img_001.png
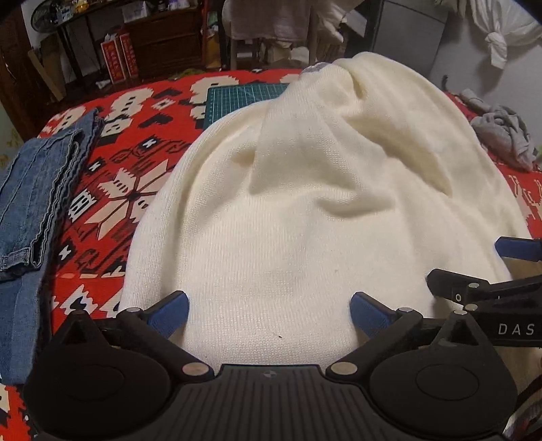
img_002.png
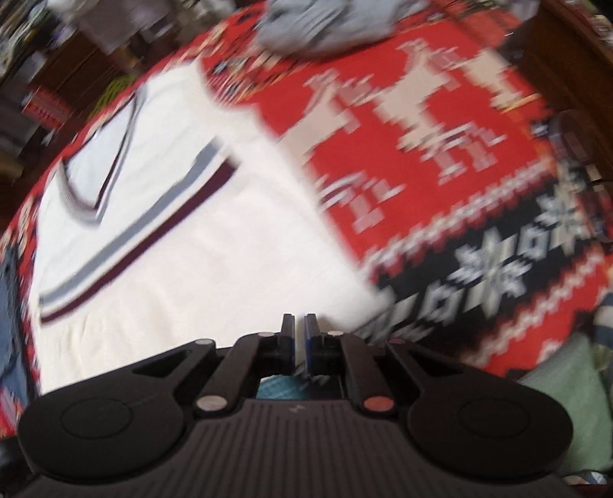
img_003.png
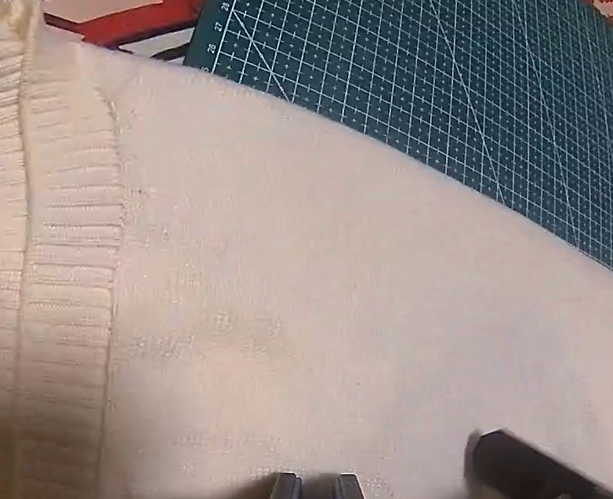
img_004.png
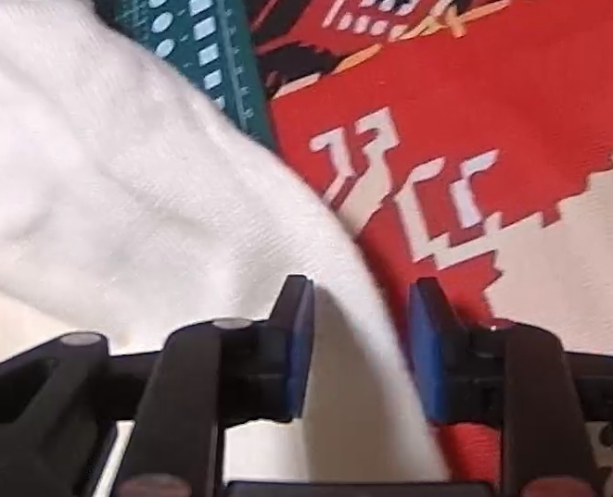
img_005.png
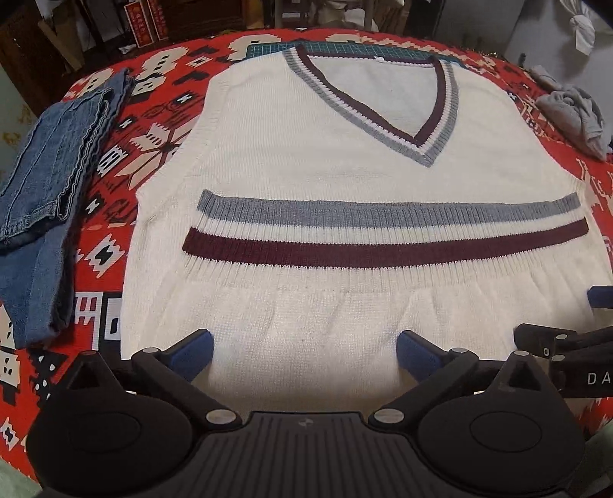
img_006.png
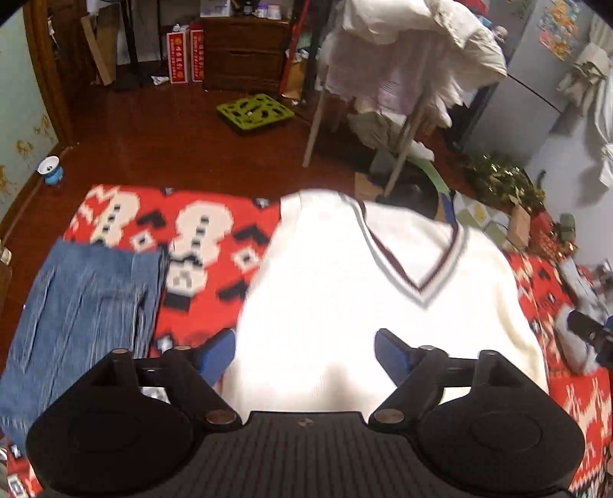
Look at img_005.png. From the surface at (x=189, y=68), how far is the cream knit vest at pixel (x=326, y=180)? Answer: Around 24.7 cm.
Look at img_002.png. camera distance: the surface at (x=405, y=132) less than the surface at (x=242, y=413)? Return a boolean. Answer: false
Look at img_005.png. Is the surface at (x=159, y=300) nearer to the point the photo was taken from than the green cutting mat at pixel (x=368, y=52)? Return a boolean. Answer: true
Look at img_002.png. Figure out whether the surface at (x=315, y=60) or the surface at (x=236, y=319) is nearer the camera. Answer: That would be the surface at (x=236, y=319).
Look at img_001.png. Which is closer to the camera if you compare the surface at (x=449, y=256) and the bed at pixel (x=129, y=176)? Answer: The surface at (x=449, y=256), I think.
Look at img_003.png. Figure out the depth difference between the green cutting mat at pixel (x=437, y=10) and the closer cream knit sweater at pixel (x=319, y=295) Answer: The green cutting mat at pixel (x=437, y=10) is 7.6 cm farther back.
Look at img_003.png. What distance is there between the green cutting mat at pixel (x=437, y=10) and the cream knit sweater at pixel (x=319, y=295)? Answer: My estimate is 15.5 cm.
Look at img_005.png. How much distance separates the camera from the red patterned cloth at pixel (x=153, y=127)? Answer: About 21.8 cm from the camera.
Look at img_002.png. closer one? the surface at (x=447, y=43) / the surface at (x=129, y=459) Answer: Going with the surface at (x=129, y=459).
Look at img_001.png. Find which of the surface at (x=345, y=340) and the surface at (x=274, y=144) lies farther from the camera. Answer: The surface at (x=274, y=144) is deeper.
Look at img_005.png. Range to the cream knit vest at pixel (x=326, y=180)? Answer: 18.2 cm from the camera.
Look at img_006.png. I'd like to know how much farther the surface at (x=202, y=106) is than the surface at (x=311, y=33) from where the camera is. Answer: That's about 22.0 cm.
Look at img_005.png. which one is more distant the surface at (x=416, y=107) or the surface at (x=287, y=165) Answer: It's the surface at (x=416, y=107).
